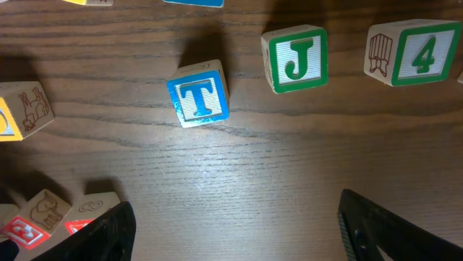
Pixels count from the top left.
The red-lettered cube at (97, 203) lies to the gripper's left.
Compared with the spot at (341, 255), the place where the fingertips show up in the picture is higher.
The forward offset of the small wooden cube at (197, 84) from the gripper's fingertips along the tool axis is 0.056 metres.
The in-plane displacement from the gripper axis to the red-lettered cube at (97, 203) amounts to 0.110 metres left and 0.066 metres down.
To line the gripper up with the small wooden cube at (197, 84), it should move 0.018 metres left and 0.040 metres up.
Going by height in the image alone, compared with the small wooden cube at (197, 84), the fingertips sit lower.
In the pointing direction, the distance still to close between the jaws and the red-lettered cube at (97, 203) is 0.078 metres.
